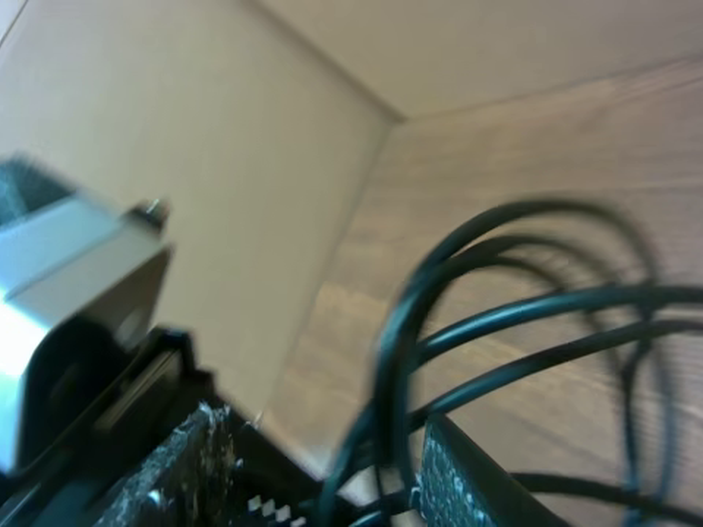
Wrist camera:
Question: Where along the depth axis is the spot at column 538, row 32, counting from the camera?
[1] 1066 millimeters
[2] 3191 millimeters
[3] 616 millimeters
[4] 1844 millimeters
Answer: 3

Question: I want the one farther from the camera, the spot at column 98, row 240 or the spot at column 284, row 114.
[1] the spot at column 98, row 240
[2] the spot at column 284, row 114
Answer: 2

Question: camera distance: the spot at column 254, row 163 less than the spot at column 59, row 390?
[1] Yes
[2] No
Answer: 2

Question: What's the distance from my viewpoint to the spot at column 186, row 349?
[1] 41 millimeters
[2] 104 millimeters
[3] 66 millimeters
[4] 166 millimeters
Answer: 4

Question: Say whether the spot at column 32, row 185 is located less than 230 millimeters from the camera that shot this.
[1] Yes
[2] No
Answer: 1

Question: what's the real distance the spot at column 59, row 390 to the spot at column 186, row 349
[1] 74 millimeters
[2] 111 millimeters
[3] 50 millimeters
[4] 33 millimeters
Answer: 1

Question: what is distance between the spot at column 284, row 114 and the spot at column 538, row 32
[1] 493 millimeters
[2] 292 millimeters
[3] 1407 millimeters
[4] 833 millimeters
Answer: 1

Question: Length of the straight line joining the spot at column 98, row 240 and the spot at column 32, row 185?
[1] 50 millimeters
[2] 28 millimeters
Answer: 2

